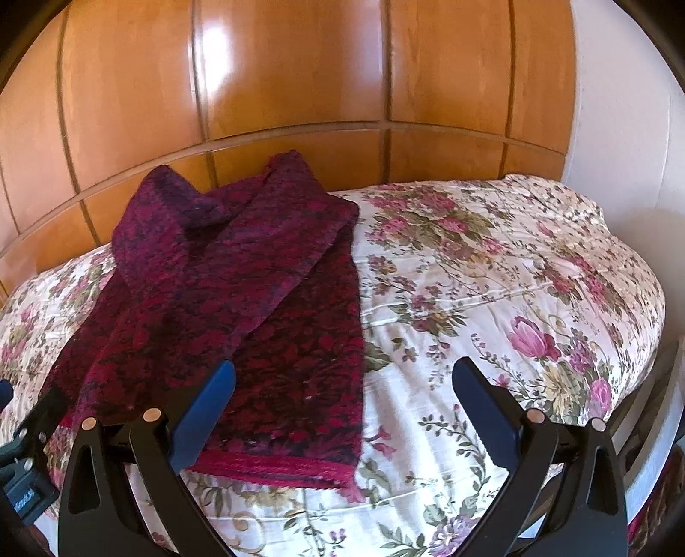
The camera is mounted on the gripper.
In terms of distance to the camera, which is greater: the surface at (x=444, y=100) or the surface at (x=376, y=307)? -> surface at (x=444, y=100)
Is the surface at (x=321, y=84) in front of the surface at (x=198, y=487), as seen from the camera? Answer yes or no. -> no
From where the camera stands, is the surface at (x=378, y=62) or the surface at (x=475, y=106) closer? -> surface at (x=378, y=62)
Estimate the camera's range to the surface at (x=181, y=149). Measure in centimetres. Just the number. -> 43.1
Distance from the surface at (x=378, y=62) to the surface at (x=198, y=487) (centimetres)? Just the number. -> 69.7
